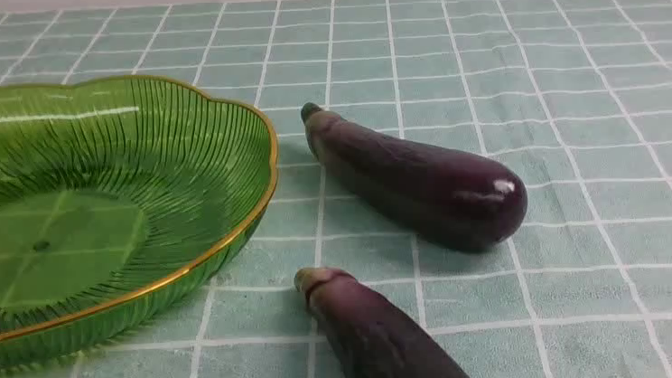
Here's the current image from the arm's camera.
Say which is more distant from the camera: pixel (77,212) or pixel (663,370). Answer in a sentence.

It's pixel (77,212).

How far away does pixel (466,310) sit from the point where this was shot? (in cm) Answer in a sentence.

It's roughly 36.3 centimeters from the lens.

please estimate depth for pixel (657,263)
(in cm) Tell me briefly.

38.2 centimeters, roughly.

Is the separation between pixel (47,331) and the camera under 10 centimeters? Answer yes or no.

No

Along the viewing direction, how far away is pixel (211,193)? (in cm) Tell me briefly.

Depth: 45.9 centimeters.

how far pixel (47,331) from pixel (211,193)
(in cm) Answer in a sentence.

That's roughly 15.5 centimeters.

Are the camera and pixel (436,193) separated by more than 70 centimeters? Answer yes or no.

No

